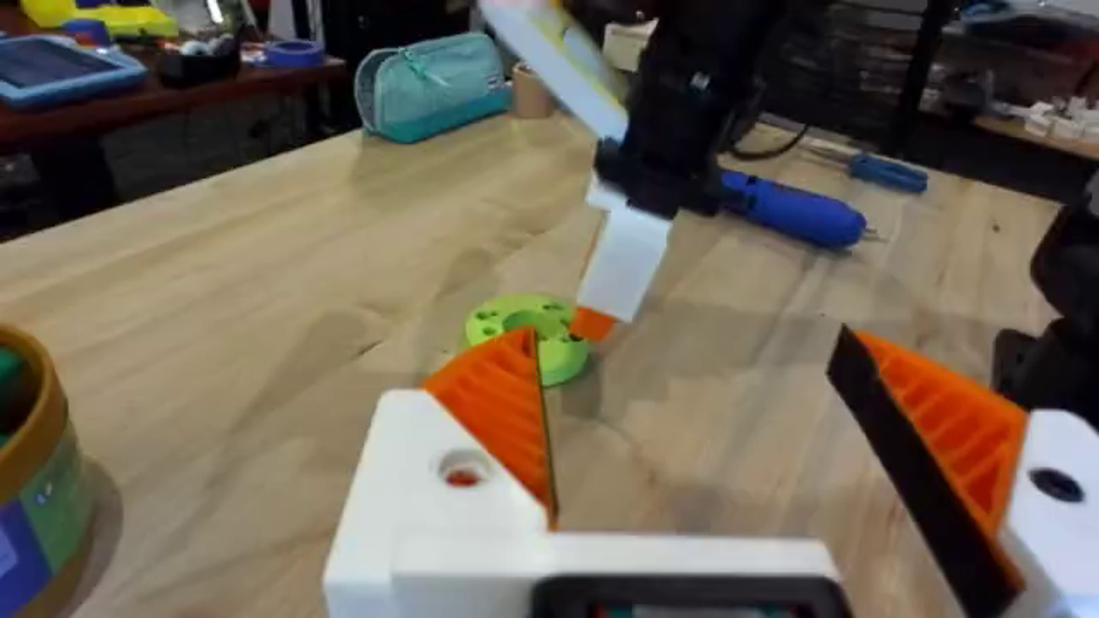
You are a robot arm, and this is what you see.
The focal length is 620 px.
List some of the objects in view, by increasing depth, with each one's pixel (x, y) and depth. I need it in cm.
- cardboard cylindrical container: [47, 502], 24.9 cm
- lime green plastic ring: [562, 356], 42.1 cm
- blue electric screwdriver: [823, 222], 61.5 cm
- teal pencil case: [407, 95], 73.9 cm
- blue screwdriver: [902, 177], 77.3 cm
- brown tape roll: [533, 98], 85.9 cm
- blue tablet: [36, 72], 104.5 cm
- blue tape roll: [97, 31], 119.3 cm
- blue tape roll: [297, 54], 136.9 cm

